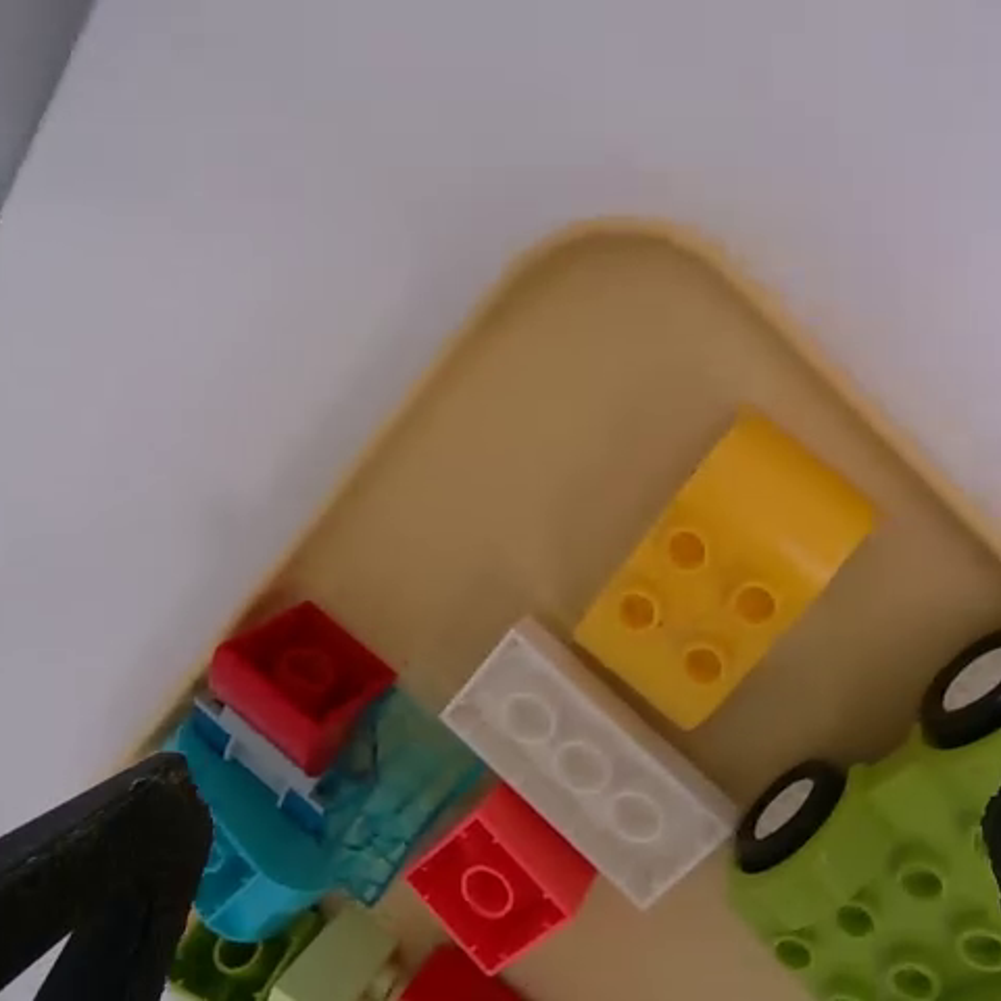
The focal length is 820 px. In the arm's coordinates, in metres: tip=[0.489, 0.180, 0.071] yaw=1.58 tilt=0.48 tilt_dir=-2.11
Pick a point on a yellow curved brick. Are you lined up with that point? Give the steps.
Yellow curved brick: pixel (728, 568)
Where the gripper would land: (731, 625)
Offset right in the image ≈ -0.001 m
Offset up in the image ≈ 0.010 m
Image right, in the arm's axes = (cos(yaw), sin(yaw)) = (cos(1.58), sin(1.58)) = (-0.009, 1.000)
Image up, in the arm's axes = (-sin(yaw), cos(yaw)) = (-1.000, -0.009)
Move = offset right × image right + offset up × image up = -0.001 × (-0.009, 1.000) + 0.010 × (-1.000, -0.009) = (-0.010, -0.001) m
Goal = tip + move = (0.489, 0.180) + (-0.010, -0.001) = (0.479, 0.179) m
Distance to move = √((-0.010)² + (-0.001)²) = 0.010 m
Lined up (within 0.02 m)? 0.010 < 0.02, so yes
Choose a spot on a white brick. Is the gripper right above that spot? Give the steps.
White brick: pixel (589, 760)
Where the gripper would land: (731, 625)
Offset right in the image ≈ -0.032 m
Offset up in the image ≈ -0.039 m
Image right, in the arm's axes = (cos(yaw), sin(yaw)) = (cos(1.58), sin(1.58)) = (-0.009, 1.000)
Image up, in the arm's axes = (-sin(yaw), cos(yaw)) = (-1.000, -0.009)
Move = offset right × image right + offset up × image up = -0.032 × (-0.009, 1.000) + (-0.039) × (-1.000, -0.009) = (0.039, -0.032) m
Goal = tip + move = (0.489, 0.180) + (0.039, -0.032) = (0.528, 0.148) m
Distance to move = √(0.039² + (-0.032)²) = 0.050 m
Lined up (within 0.02 m)? 0.050 ≥ 0.02, so no
